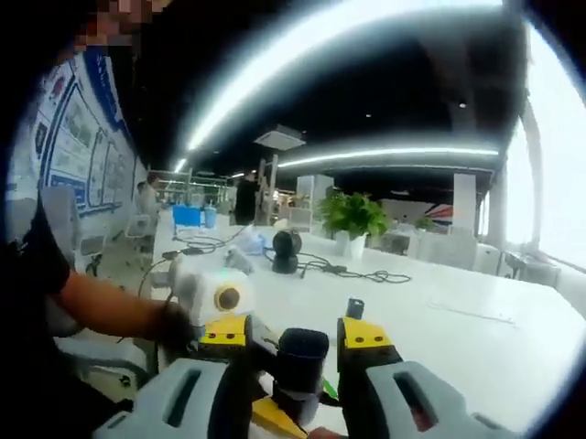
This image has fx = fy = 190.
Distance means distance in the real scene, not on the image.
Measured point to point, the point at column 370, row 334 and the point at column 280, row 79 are 292.4 cm apart.
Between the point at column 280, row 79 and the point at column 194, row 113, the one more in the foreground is the point at column 280, row 79.
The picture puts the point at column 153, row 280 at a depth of 36.1 cm.
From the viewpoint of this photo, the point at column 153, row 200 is 251.3 cm away.
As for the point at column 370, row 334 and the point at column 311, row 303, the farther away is the point at column 311, row 303.
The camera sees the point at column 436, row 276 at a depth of 66.3 cm.
